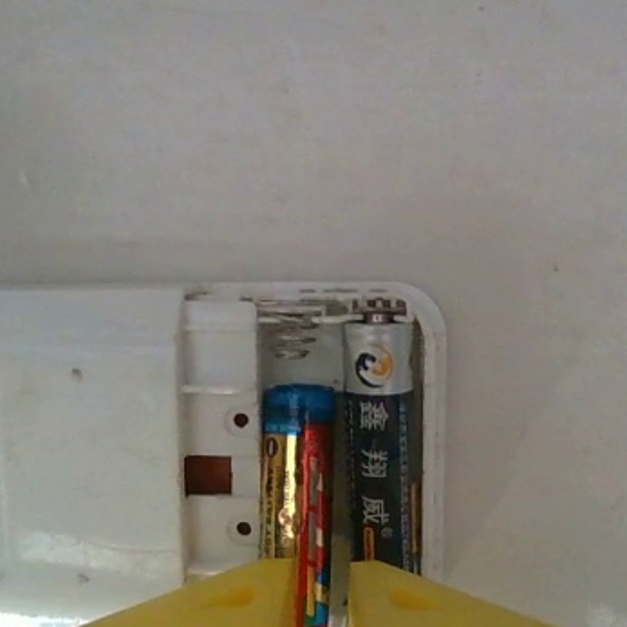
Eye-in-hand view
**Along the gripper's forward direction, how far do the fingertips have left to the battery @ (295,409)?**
0.012 meters

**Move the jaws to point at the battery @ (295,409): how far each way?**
0.004 meters to the left, 0.021 meters up

